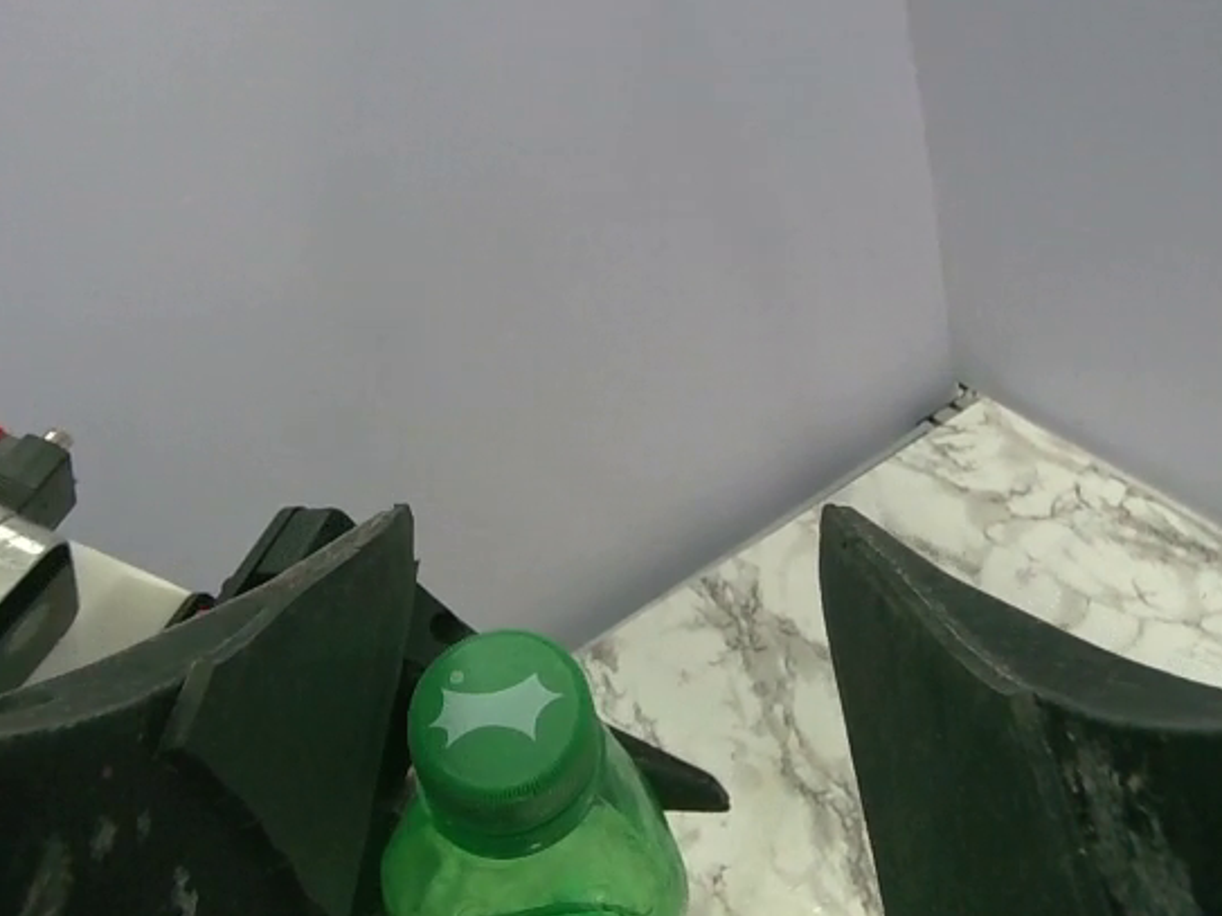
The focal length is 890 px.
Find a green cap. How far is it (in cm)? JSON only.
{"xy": [502, 728], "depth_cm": 13.4}
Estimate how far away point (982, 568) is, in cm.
77.3
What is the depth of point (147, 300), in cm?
55.6
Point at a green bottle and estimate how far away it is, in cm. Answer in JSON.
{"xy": [534, 840], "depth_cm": 14.0}
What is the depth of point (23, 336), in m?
0.533
